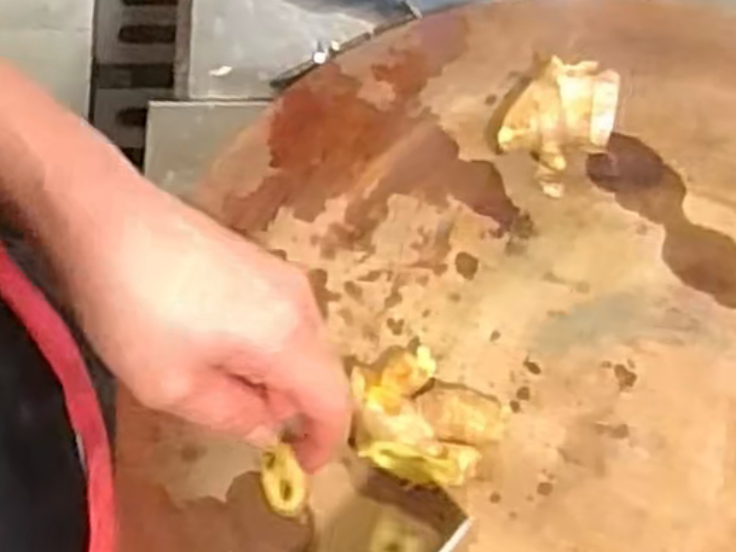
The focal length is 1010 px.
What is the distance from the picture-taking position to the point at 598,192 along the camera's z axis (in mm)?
456

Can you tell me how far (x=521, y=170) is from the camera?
0.458 m

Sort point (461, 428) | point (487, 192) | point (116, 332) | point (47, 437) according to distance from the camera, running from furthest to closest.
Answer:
point (487, 192) > point (461, 428) > point (47, 437) > point (116, 332)

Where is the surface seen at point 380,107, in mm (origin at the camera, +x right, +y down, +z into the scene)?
(6, -78, 467)

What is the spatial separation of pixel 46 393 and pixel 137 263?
0.084m

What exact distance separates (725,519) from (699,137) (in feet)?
0.554

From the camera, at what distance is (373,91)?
469mm

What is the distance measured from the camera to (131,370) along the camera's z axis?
13.52 inches

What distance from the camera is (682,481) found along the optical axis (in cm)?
42.8

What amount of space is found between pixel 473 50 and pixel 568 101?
5.6cm

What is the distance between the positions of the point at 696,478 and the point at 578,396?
6.0 cm

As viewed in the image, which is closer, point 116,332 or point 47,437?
point 116,332

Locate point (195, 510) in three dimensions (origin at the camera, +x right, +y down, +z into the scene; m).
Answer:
(-0.073, 0.100, 0.431)

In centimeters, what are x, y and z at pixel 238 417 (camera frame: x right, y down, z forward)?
(-4.8, 5.3, 37.5)

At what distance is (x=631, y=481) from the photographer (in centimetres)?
42.9

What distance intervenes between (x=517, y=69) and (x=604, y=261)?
99mm

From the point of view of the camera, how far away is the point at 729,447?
0.430m

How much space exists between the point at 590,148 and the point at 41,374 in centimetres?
25.0

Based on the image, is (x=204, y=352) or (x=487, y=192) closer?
(x=204, y=352)

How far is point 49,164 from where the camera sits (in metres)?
0.336

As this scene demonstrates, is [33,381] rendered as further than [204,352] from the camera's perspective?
Yes

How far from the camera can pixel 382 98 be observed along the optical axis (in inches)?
18.44

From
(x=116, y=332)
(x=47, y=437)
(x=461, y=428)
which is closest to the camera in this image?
(x=116, y=332)
